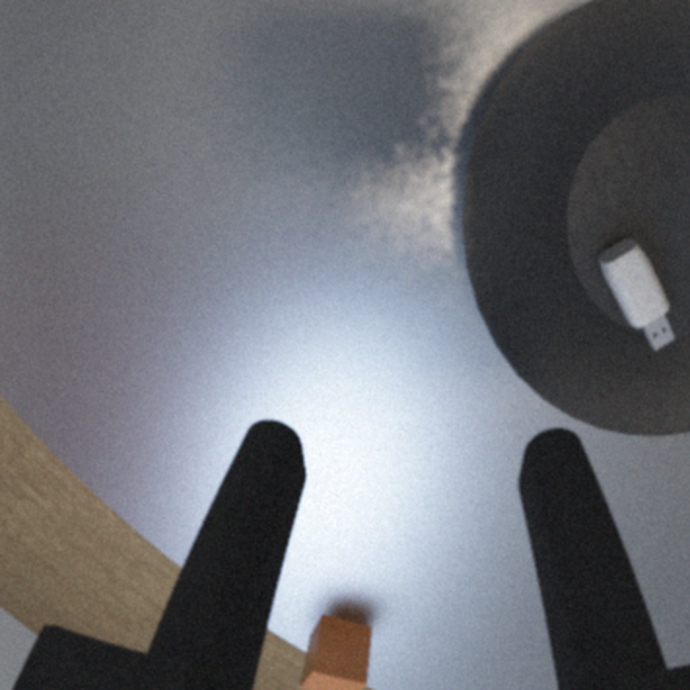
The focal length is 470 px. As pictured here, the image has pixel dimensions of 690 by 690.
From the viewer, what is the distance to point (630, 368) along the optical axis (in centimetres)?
13.6

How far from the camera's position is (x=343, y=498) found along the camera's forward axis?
197mm

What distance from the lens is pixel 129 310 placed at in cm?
16.9

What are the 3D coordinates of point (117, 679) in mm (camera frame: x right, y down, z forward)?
(-29, 38, 41)

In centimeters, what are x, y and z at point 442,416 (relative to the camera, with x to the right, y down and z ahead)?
(3.6, 2.7, 16.9)

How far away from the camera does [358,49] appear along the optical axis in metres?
0.117

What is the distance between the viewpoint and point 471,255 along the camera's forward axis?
121mm

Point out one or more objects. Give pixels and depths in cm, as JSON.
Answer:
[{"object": "block", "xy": [337, 657], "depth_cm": 22.5}, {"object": "plug", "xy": [638, 290], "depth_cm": 11.8}, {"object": "plate", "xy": [679, 175], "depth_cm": 11.0}]

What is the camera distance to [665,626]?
0.731ft

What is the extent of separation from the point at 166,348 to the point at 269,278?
0.054 m

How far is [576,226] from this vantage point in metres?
0.125

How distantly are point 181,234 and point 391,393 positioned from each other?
0.307 ft

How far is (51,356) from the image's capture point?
187 mm

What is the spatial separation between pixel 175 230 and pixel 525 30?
126 millimetres
